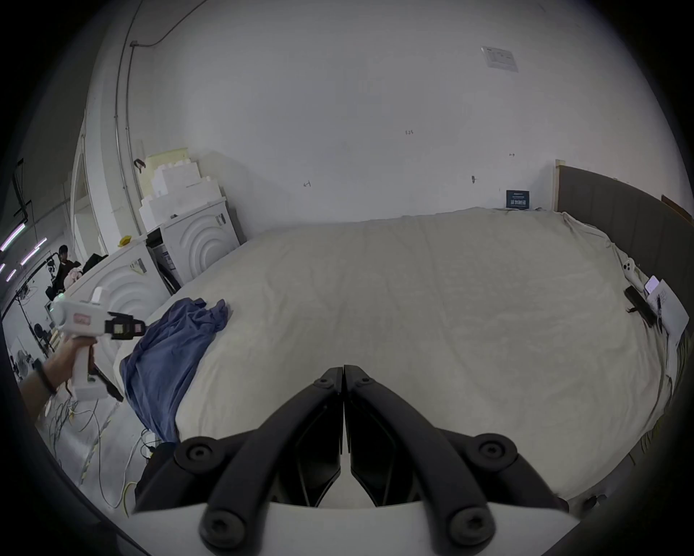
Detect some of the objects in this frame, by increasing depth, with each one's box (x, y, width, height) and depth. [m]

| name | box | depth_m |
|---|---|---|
| dark blue box | [506, 190, 24, 20] | 0.899 |
| white washing machine | [158, 197, 81, 89] | 0.978 |

